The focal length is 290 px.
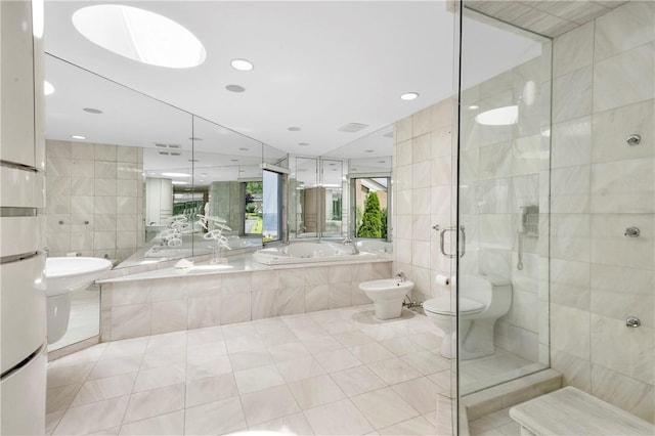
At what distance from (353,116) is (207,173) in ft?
7.01

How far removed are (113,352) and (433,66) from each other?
3.67 metres

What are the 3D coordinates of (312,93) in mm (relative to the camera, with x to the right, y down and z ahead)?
(-148, -1237, 2922)

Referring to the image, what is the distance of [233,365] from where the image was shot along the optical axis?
2.37 meters

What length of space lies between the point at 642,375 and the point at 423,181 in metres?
2.37

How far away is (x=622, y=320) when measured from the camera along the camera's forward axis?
1.69 meters

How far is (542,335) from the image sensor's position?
2.07 metres

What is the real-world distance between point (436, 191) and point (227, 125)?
9.29 ft

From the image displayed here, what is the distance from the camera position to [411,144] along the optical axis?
3666 millimetres

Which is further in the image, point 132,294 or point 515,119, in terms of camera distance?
point 132,294

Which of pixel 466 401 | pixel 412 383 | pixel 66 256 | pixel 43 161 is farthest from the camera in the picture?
pixel 66 256

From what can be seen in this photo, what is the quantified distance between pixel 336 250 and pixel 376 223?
2.47ft

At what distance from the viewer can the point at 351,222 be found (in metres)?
4.86

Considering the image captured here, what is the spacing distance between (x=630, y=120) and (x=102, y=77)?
154 inches

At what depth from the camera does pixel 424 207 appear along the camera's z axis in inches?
138

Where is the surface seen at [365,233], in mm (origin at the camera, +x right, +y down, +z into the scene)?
(603, 249, 4613)

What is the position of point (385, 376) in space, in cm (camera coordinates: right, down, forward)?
(44, 119, 222)

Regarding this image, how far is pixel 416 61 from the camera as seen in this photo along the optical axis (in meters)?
2.35

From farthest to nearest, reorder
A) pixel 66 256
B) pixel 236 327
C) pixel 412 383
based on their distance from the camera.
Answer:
pixel 236 327 > pixel 66 256 > pixel 412 383

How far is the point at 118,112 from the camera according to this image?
3010 mm

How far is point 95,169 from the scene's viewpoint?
2.78 metres

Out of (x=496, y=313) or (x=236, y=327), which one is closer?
(x=496, y=313)

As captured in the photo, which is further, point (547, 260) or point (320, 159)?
point (320, 159)
